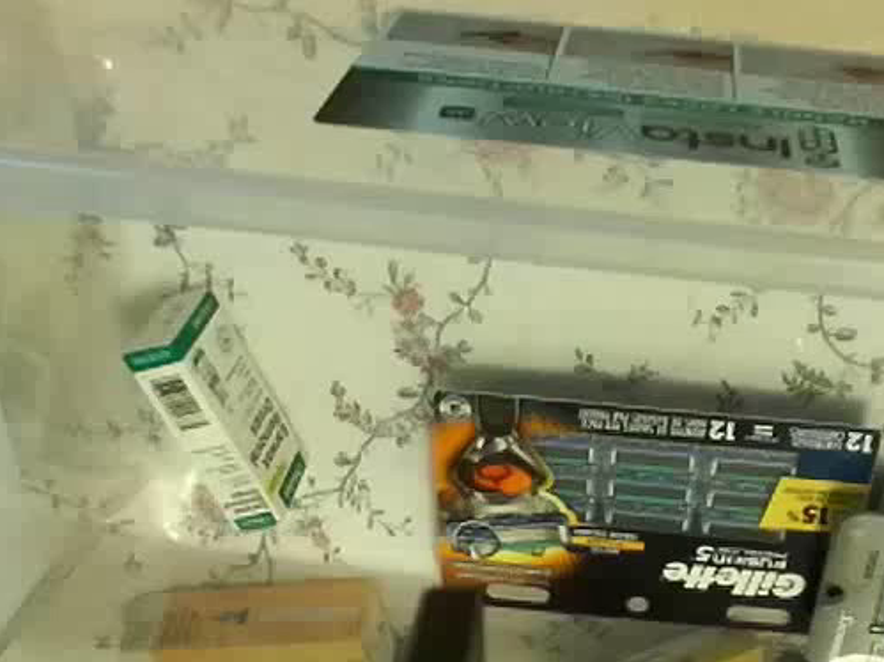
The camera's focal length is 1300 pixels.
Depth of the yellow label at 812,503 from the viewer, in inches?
about 23.0 inches
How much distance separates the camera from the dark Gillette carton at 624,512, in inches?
about 23.4 inches
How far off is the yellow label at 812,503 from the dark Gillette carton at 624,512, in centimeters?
about 8.5 centimeters
